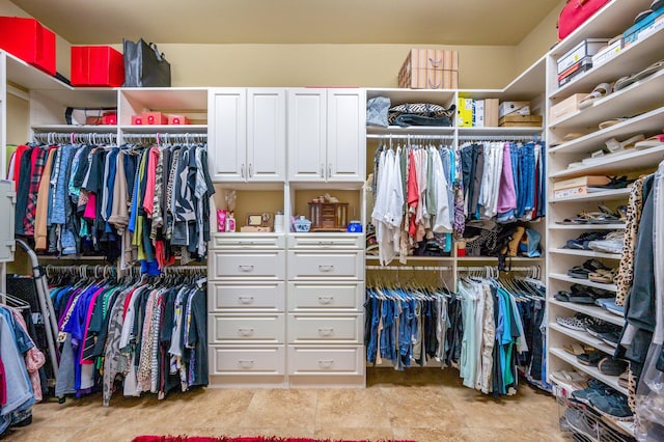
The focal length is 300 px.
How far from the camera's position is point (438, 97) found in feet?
8.69

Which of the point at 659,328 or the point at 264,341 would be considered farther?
the point at 264,341

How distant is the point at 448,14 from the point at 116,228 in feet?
10.4

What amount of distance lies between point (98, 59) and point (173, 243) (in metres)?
1.72

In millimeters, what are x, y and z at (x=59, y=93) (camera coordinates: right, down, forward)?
(-2343, -1093, 2607)

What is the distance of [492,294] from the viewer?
2295 millimetres

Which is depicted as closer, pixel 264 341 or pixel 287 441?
pixel 287 441

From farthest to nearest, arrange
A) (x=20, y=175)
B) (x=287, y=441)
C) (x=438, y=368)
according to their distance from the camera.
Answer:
(x=438, y=368), (x=20, y=175), (x=287, y=441)

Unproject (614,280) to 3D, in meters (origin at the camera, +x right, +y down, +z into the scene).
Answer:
(1.50, 0.32, 1.61)

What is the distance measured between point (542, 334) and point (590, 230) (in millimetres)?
846

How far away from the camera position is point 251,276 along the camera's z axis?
7.97ft

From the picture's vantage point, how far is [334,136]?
2.47 m

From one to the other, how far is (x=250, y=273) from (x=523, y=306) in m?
2.15

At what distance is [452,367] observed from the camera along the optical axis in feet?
8.93

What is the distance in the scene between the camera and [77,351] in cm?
221

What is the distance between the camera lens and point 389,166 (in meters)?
2.34

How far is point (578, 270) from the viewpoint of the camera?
1871 millimetres

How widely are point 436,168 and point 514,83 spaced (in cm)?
100

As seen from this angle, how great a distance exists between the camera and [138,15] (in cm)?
259

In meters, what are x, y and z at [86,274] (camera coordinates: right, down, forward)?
(-2.08, 0.45, 2.56)

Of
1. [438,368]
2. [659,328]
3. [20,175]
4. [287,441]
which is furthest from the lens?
[438,368]

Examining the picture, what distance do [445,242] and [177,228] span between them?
203 centimetres

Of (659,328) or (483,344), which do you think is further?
(483,344)
